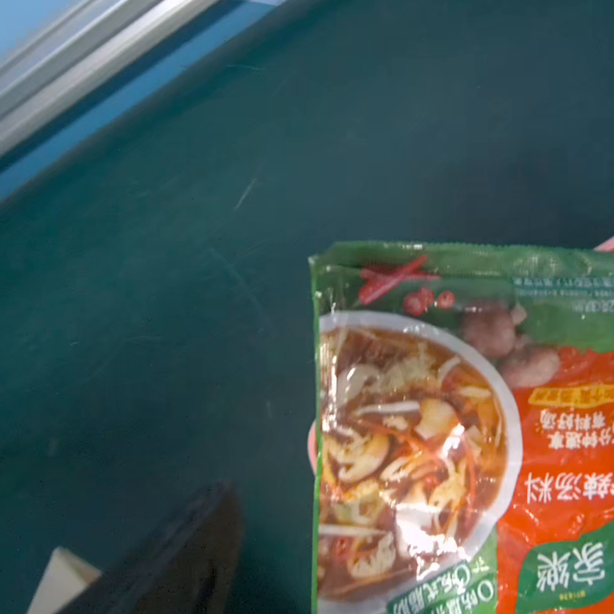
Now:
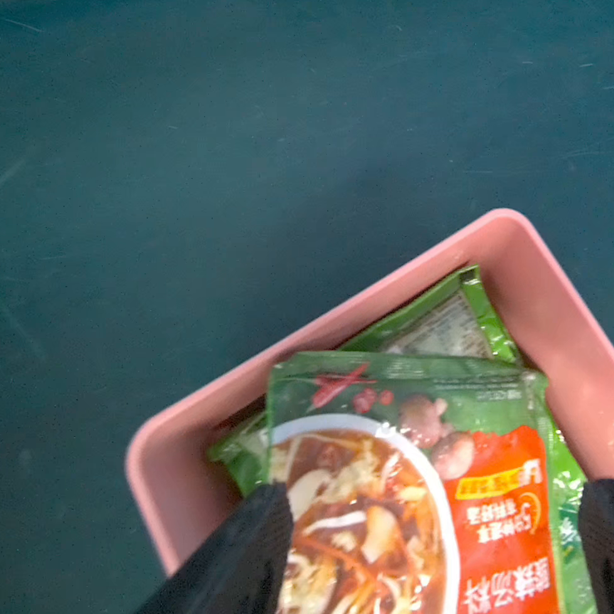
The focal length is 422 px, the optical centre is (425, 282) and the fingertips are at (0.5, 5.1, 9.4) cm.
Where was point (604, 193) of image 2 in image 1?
out of view
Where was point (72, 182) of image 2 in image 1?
[286, 192]
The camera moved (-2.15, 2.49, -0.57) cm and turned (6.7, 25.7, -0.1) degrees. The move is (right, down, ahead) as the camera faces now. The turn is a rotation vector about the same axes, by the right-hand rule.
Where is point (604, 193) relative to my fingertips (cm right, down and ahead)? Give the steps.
Same point in image 1: out of view, so can't triangulate
Depth: about 28.6 cm
Right of the camera: about 12.1 cm
Down from the camera: about -5.6 cm
From the fingertips = (right, down, depth) - fingertips = (12.1, -5.6, 28.6) - (0.5, 5.1, 9.4) = (11.6, -10.7, 19.2) cm
Is that point where the fingertips would close? no
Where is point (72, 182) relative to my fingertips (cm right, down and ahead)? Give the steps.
Same point in image 1: (286, 192)
Lens distortion: small
With the camera's turn undone = (286, 192) rotated by (-6.7, -25.7, 0.1) degrees = (26, 223)
Parallax in x = 26 - 72 = -46 px
Pixels from centre = 26 - 425 = -399 px
Depth = (focal length * move right - pixels from centre * move ahead) / parallax = (422 * (-2.15) - (-399) * (-0.57)) / (-46) = (-907.3 - 227.43) / (-46) = -1134.73 / (-46) = 24.7 cm
Right of the camera: about -20.8 cm
Down from the camera: about -5.4 cm
From the fingertips = (right, down, depth) - fingertips = (-20.8, -5.4, 24.7) - (0.5, 5.1, 9.4) = (-21.3, -10.5, 15.3) cm
Is that point where the fingertips would close? no
